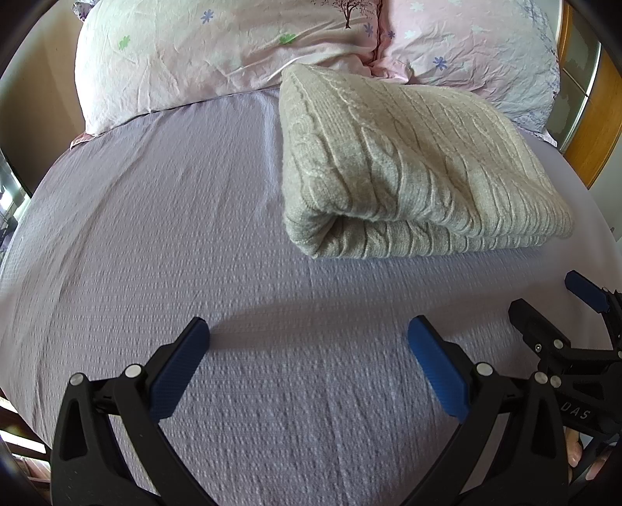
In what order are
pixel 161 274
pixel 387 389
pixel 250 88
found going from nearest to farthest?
pixel 387 389 < pixel 161 274 < pixel 250 88

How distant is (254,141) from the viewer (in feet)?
0.651

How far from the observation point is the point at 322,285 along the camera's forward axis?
0.129 meters

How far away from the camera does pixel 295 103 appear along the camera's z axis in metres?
0.110

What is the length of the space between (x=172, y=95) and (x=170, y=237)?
9.86 inches

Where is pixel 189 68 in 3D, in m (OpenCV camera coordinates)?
(-0.156, -0.242, 0.209)

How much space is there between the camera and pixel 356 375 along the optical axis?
10.4 centimetres

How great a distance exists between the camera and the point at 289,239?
14.3 centimetres

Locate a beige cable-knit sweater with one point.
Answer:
(408, 167)

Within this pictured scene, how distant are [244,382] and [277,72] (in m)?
0.339

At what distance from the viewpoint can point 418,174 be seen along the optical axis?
0.291 ft

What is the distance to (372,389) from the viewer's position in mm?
101

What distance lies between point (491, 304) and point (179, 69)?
1.340 feet

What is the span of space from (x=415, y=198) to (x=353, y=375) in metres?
0.087

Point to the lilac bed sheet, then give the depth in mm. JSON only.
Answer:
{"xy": [156, 218], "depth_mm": 151}

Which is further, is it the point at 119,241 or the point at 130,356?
the point at 119,241

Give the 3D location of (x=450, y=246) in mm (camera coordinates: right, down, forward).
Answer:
(85, -5, 127)

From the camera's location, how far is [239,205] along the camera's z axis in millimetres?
157

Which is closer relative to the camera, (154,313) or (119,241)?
(154,313)
